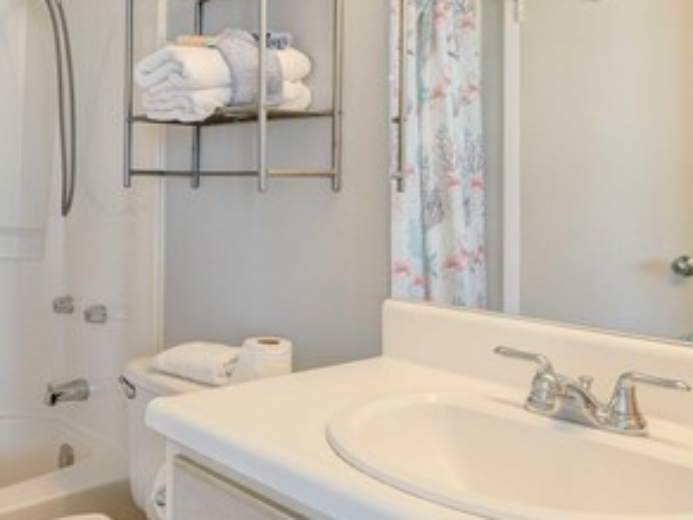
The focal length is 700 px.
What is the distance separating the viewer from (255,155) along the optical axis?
1.60 m

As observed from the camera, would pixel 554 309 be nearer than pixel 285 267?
Yes

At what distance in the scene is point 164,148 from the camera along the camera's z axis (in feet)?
5.98

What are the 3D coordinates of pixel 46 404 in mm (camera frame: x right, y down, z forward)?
(-982, 480, 2216)

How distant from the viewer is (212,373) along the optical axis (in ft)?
4.68

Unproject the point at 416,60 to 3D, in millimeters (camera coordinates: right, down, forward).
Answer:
(122, -369, 1319)

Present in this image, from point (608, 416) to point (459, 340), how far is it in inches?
11.2

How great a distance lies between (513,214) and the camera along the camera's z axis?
125cm

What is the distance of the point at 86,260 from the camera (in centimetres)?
213

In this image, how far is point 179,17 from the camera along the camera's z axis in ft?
5.67

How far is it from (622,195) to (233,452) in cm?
68

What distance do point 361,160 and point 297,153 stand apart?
0.17 m

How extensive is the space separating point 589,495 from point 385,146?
0.66 meters

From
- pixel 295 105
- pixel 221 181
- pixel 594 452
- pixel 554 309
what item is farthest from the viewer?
pixel 221 181

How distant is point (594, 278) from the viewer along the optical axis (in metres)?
1.16

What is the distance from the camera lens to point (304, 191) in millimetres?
1510

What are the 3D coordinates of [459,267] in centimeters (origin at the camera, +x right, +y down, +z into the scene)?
(18, 1, 131)

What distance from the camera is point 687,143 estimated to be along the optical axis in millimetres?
1056

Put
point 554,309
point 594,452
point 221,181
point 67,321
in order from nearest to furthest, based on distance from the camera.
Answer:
point 594,452 < point 554,309 < point 221,181 < point 67,321

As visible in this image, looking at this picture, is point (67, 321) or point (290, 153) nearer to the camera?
point (290, 153)

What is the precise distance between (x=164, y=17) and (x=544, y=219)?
1112 millimetres

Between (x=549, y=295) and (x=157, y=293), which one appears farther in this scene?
(x=157, y=293)

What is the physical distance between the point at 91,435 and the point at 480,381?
1.32m
